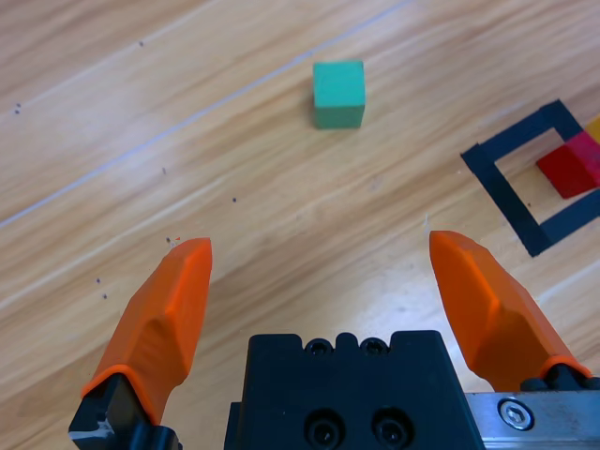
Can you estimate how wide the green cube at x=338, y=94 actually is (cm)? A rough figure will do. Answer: Looks like 4 cm.
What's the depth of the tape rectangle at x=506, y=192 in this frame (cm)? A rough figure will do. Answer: The tape rectangle at x=506, y=192 sits about 31 cm away.
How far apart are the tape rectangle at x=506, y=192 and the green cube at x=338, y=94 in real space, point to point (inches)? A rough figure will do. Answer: About 6 in.
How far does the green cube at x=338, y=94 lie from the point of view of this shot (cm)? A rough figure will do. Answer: Roughly 29 cm.
